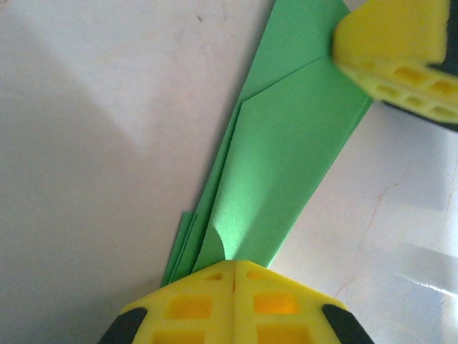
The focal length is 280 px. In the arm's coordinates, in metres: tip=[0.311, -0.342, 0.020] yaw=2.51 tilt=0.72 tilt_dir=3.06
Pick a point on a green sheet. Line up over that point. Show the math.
Green sheet: pixel (298, 111)
Going straight down, the gripper lands at: (229, 273)
Error right in the picture ~ 0.029 m
Error up in the picture ~ 0.056 m
Picture right, in the arm's axes = (cos(yaw), sin(yaw)) = (cos(2.51), sin(2.51)) = (-0.807, 0.590)
Picture up, in the arm's axes = (-sin(yaw), cos(yaw)) = (-0.590, -0.807)
Move = error right * picture right + error up * picture up = 0.029 * (-0.807, 0.590) + 0.056 * (-0.590, -0.807) = (-0.056, -0.028) m
Goal = tip + move = (0.311, -0.342) + (-0.056, -0.028) = (0.255, -0.370) m
Distance to move = sqrt((-0.056)**2 + (-0.028)**2) = 0.063 m
Lined up to begin with (within 0.02 m)? 0.063 >= 0.02, so no
